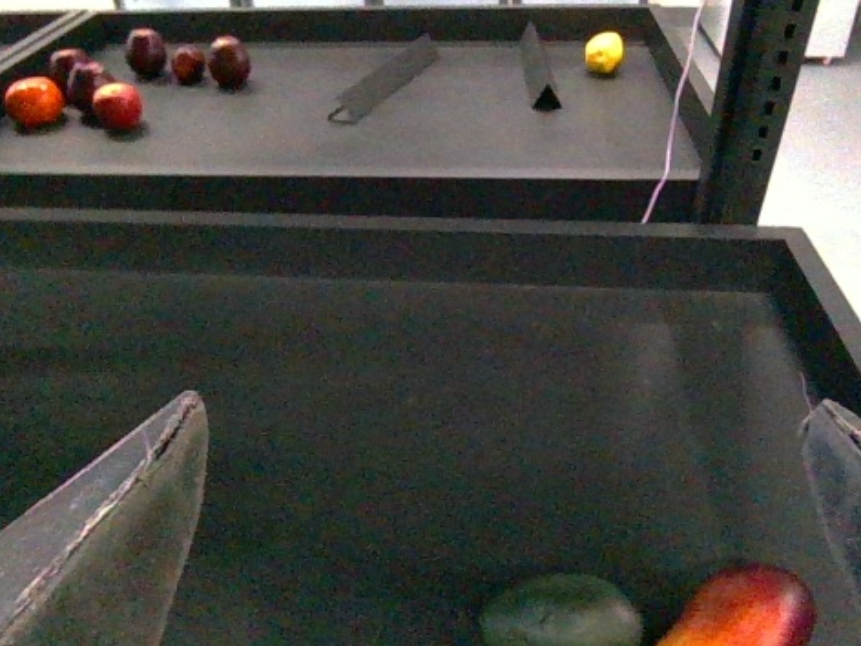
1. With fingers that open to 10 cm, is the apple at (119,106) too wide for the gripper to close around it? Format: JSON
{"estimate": false}
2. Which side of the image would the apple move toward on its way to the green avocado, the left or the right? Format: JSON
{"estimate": "right"}
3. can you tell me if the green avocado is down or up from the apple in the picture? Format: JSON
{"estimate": "down"}
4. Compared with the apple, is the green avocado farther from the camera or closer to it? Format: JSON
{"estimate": "closer"}
